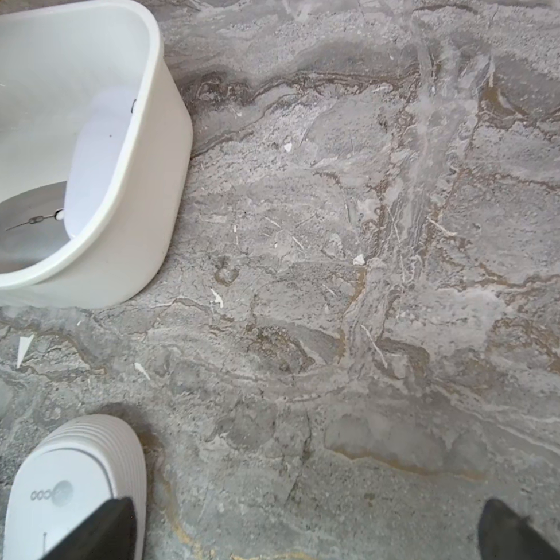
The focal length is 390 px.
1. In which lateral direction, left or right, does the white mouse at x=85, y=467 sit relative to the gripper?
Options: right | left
left
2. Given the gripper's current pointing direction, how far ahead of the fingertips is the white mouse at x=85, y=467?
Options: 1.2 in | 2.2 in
2.2 in
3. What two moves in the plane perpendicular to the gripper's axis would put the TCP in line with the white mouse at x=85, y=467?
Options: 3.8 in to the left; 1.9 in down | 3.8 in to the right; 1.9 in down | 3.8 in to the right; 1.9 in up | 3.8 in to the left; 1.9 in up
3.8 in to the left; 1.9 in down
